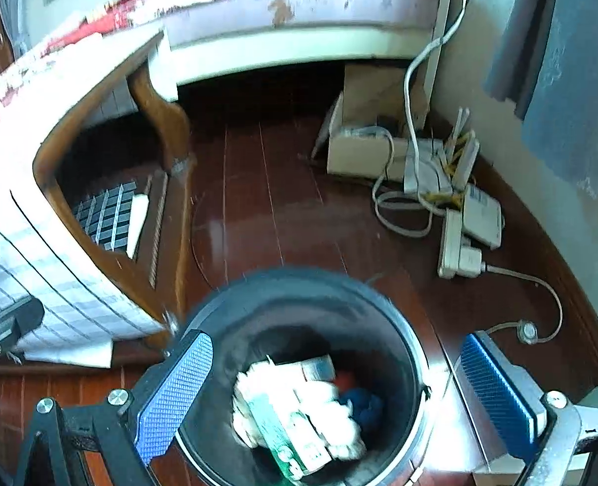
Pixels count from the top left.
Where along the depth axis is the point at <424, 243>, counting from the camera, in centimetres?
60.9 centimetres.
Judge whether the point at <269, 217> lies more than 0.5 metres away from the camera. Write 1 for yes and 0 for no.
1
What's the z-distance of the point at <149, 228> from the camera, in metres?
0.585 metres.
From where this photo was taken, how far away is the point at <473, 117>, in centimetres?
66.9 centimetres.
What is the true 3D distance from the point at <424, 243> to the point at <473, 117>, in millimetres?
402 millimetres.
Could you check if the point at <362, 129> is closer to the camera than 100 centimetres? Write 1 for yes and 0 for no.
1
